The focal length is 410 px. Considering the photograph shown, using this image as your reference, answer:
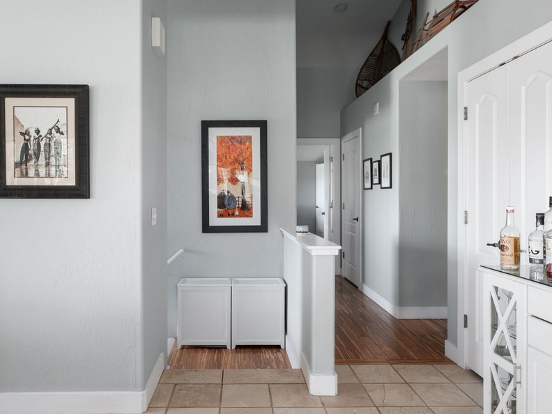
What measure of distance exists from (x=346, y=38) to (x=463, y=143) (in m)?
3.46

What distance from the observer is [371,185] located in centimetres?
506

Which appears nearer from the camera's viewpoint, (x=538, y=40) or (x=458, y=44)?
(x=538, y=40)

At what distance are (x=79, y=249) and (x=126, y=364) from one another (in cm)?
69

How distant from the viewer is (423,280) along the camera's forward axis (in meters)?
4.37

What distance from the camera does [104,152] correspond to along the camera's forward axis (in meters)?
2.21

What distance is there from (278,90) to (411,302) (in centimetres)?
253

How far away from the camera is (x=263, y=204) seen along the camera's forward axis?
3.85 metres

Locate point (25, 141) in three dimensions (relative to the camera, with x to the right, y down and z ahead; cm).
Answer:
(-135, -36, 214)

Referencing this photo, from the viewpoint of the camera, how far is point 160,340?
9.10 feet

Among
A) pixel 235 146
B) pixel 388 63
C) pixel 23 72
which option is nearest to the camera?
pixel 23 72

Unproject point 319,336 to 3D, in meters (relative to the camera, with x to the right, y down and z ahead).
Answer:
(0.26, 0.79, 2.54)

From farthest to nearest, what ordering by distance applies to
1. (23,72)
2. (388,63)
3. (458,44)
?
(388,63)
(458,44)
(23,72)

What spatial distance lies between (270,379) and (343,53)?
4.81 meters

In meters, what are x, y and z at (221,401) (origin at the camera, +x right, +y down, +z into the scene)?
(-0.32, 1.15, 2.42)

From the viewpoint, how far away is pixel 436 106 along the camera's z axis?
14.0 feet

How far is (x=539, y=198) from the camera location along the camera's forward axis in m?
2.28

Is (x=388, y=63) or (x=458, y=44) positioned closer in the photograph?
(x=458, y=44)

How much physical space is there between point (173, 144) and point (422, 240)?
267 centimetres

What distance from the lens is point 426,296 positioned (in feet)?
14.4

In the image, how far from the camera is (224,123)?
3.80m

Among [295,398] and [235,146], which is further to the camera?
[235,146]

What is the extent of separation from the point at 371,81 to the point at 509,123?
3.26 meters
